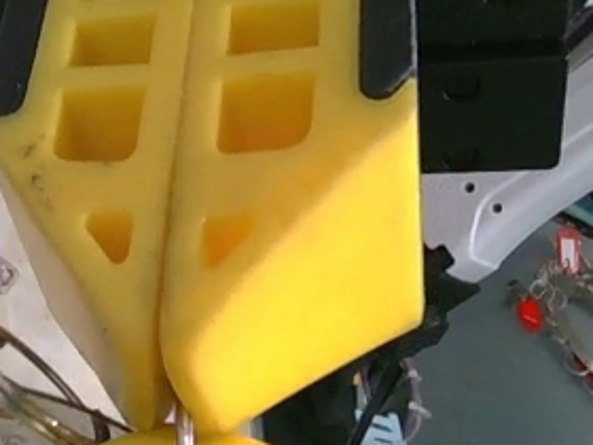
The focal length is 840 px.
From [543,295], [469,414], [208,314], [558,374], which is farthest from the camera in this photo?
[543,295]

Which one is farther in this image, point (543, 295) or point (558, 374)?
point (543, 295)

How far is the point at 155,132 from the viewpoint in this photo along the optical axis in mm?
92

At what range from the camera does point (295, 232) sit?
3.32 inches

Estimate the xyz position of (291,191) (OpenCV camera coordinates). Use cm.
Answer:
(-0.1, -0.3, 8.6)

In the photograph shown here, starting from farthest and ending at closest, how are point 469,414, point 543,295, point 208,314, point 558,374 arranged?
1. point 543,295
2. point 558,374
3. point 469,414
4. point 208,314

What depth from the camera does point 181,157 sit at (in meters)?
0.089

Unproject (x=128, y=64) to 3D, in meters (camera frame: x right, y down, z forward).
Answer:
(-0.021, -0.020, 0.104)

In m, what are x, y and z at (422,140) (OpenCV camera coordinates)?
(0.022, -0.015, 0.154)

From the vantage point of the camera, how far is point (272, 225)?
0.277 ft

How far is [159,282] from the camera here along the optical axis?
0.084m

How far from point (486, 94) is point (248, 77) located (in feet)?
0.218

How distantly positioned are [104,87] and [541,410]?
695 mm

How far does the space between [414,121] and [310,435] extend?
1.551 feet

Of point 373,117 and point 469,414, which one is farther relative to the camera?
point 469,414

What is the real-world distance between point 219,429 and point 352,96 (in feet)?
0.124

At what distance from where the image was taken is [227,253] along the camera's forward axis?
8.6 cm

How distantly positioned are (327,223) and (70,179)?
0.029 m

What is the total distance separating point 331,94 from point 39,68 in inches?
1.43

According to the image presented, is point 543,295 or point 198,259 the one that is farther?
point 543,295

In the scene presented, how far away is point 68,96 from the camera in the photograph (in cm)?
9.6

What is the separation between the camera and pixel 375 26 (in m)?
0.094

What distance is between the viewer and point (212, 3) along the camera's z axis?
9.9 cm
